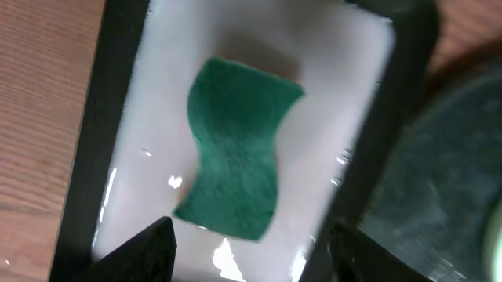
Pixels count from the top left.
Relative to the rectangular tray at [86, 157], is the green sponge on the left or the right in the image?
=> right
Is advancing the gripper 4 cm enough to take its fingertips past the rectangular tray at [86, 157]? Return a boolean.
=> false
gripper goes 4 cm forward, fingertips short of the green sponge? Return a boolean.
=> true
